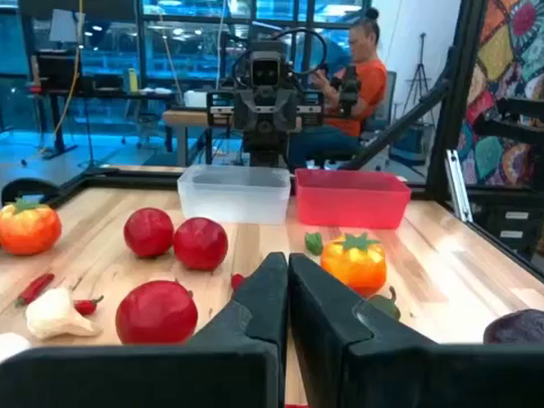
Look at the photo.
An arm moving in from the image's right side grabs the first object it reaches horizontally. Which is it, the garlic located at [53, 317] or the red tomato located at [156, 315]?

the red tomato

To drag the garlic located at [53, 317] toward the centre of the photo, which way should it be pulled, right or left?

right

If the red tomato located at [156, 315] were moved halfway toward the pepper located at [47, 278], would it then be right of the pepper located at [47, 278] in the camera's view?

yes

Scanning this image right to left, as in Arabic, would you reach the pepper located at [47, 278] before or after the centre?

after

